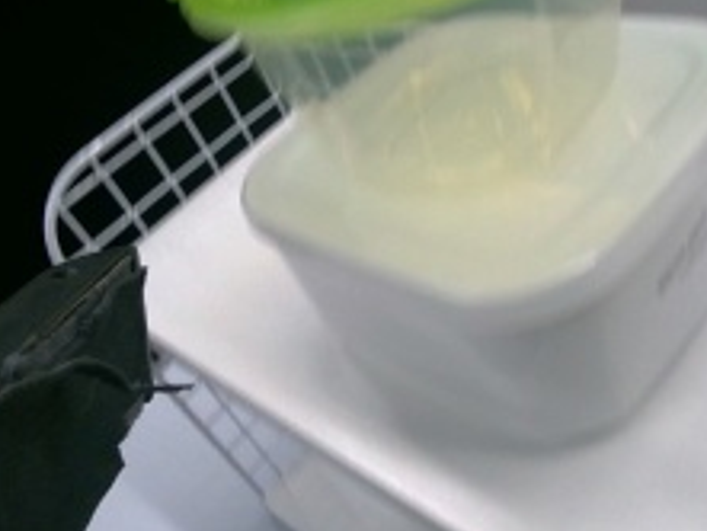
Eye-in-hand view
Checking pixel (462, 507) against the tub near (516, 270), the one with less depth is the tub near (516, 270).
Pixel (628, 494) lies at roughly 0.16 metres from the camera.
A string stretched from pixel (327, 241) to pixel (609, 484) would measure 0.09 metres.
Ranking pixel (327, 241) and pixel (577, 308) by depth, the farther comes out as pixel (327, 241).
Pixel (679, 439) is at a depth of 0.17 metres.
